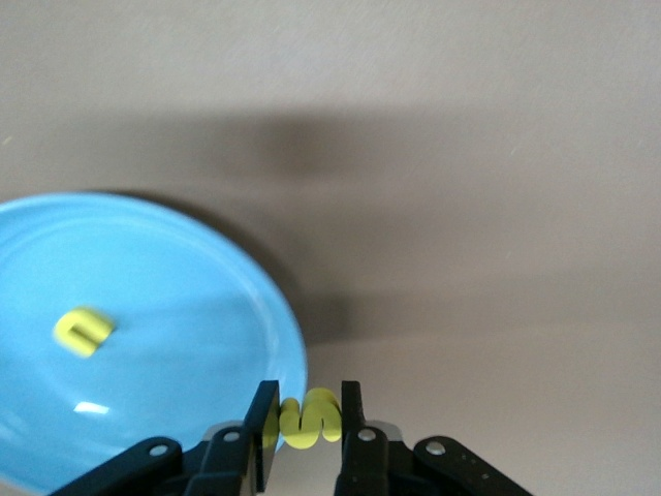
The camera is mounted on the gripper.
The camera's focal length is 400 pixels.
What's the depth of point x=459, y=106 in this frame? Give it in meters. 0.19m
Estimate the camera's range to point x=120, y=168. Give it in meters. 0.19m
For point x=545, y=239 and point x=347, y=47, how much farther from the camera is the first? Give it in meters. 0.05m
